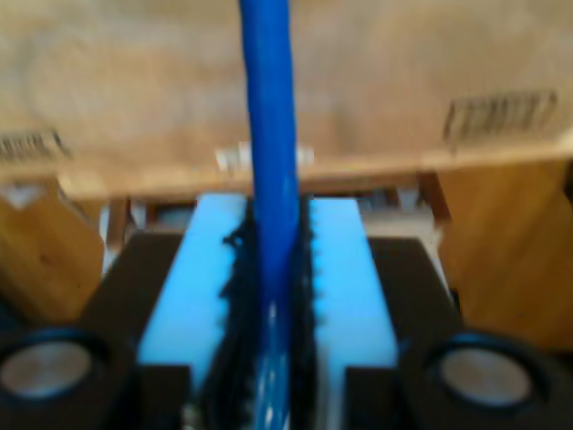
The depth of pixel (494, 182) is 193.4 cm.
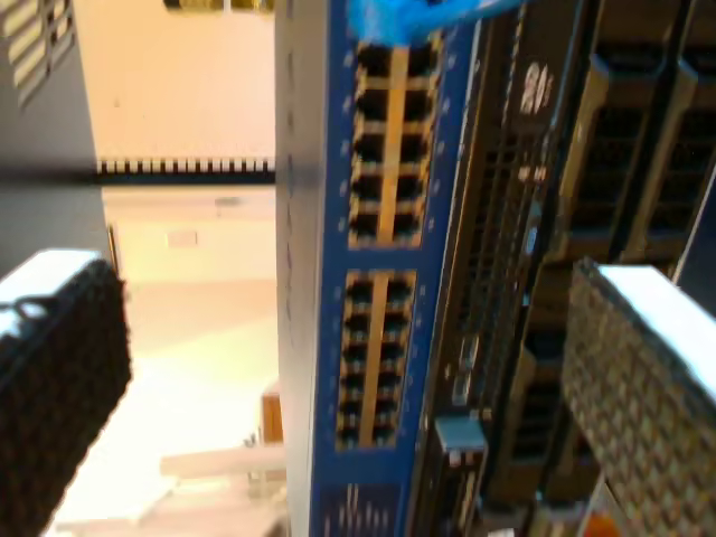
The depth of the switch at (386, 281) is 25.3 cm.
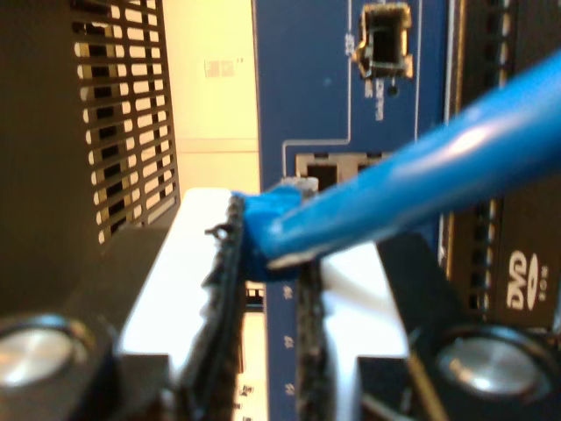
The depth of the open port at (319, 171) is 13.6 cm.
